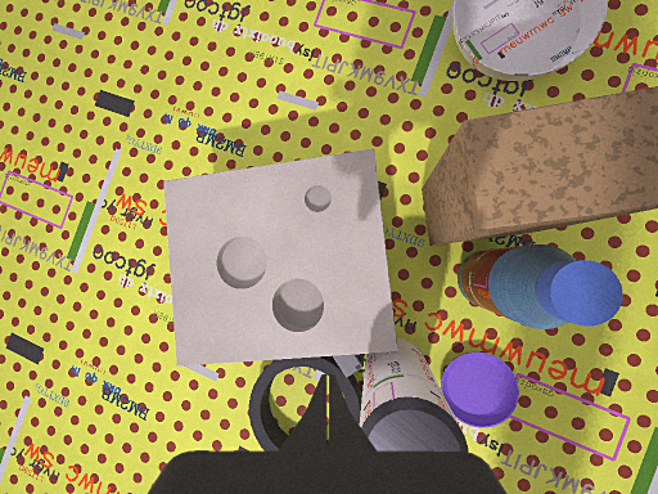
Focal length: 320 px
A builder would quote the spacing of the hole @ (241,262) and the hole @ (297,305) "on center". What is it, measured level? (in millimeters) 51mm.
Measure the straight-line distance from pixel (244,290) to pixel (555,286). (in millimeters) 183mm.
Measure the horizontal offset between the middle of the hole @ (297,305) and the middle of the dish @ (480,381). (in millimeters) 156mm.
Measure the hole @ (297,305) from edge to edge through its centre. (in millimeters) 37mm.
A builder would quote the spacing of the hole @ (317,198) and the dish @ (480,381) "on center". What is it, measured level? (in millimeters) 193mm.
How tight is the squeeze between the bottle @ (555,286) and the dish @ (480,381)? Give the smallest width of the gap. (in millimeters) 36mm.
